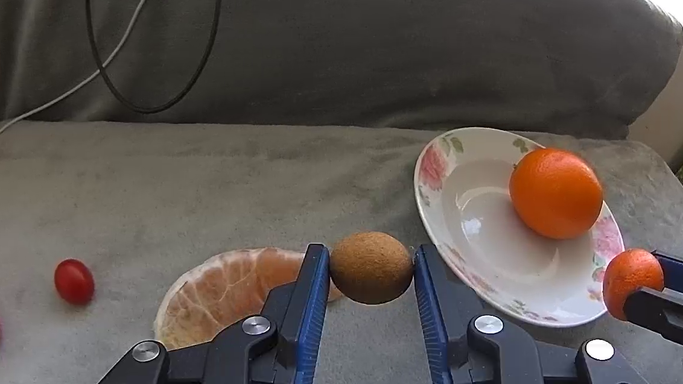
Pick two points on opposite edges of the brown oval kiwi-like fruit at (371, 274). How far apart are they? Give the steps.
Real size ≈ 2.4 cm
Opposite edges: (371, 232), (371, 304)
Size in the image = 304 - 232 = 72 px
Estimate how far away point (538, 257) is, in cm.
24.9
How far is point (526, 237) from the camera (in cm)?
26.1
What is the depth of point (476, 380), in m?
0.066
